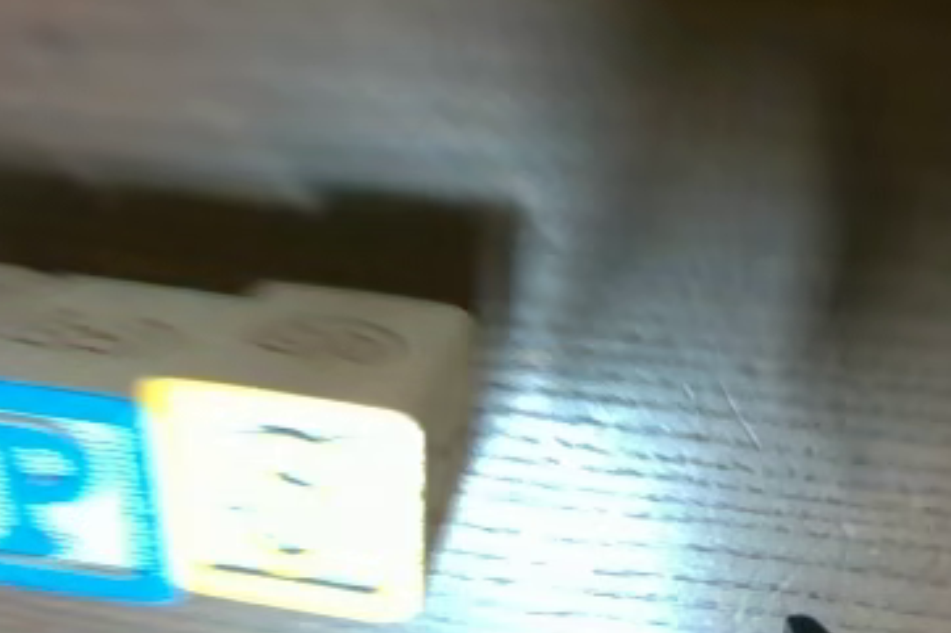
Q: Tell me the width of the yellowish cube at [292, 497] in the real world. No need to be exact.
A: Approximately 3 cm.
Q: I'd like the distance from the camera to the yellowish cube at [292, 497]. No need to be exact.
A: The yellowish cube at [292, 497] sits about 10 cm away.
